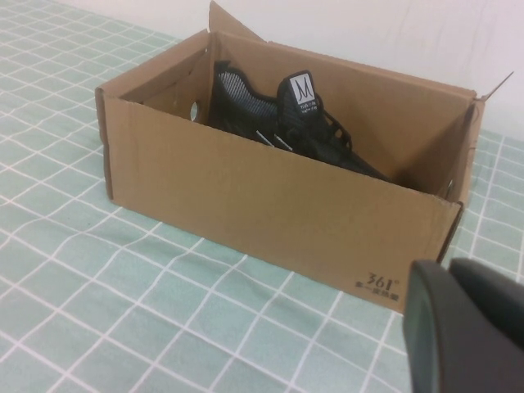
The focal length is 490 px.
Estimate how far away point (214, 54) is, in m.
0.626
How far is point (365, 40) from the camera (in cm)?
74.5
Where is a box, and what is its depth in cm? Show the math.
Pixel: (348, 229)
Edges: (105, 84), (462, 210)
Size in pixels = sqrt((462 - 105)**2 + (210 - 84)**2) = 379 px
Actual size ~ 34.7 cm
Distance = focal length * actual size / size in pixels = 490 * 34.7 / 379 = 44.9 cm
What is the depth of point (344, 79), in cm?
54.4
